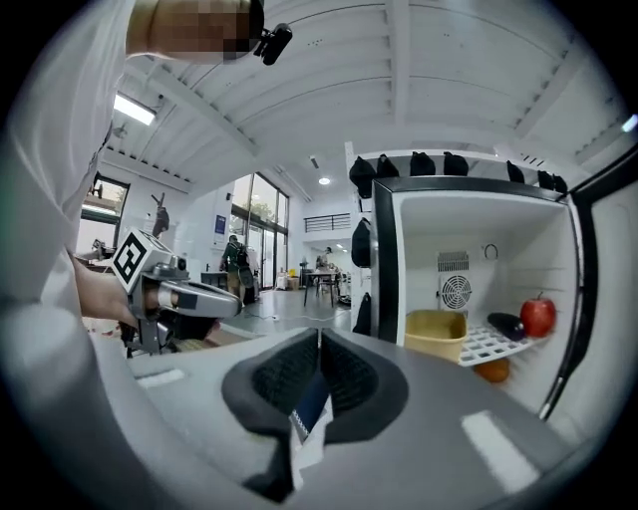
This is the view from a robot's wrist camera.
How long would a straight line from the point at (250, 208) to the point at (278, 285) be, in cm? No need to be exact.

285

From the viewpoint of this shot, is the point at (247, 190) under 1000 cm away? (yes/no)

yes

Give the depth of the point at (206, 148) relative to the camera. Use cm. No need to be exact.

174

